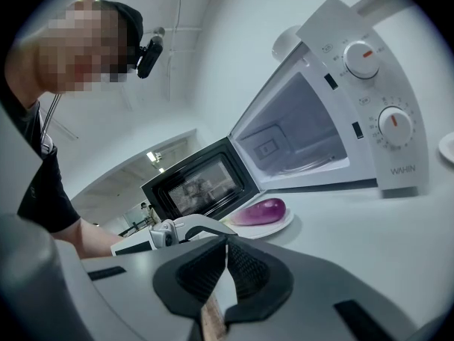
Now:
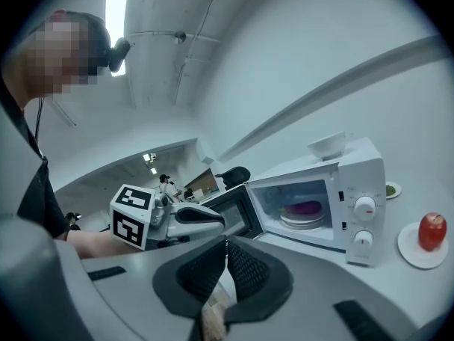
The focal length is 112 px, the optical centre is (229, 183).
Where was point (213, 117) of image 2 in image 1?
[207, 104]
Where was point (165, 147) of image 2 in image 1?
[166, 143]
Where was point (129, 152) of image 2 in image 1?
[131, 154]
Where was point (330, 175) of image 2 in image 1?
[303, 61]
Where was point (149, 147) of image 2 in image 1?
[150, 145]
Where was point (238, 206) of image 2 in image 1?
[223, 161]
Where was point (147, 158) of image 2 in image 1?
[153, 158]
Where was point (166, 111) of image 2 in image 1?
[162, 108]
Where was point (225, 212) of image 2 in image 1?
[208, 170]
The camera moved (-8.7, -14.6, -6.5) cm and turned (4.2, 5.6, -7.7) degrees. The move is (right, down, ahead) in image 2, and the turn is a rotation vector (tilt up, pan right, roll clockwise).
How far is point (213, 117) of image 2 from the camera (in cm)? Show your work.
Match in image 1: (207, 104)
Lens distortion: too large to triangulate
Estimated depth ≈ 202.3 cm
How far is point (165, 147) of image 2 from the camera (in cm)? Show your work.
Match in image 1: (166, 143)
Lens distortion: too large to triangulate
Estimated depth ≈ 222.2 cm
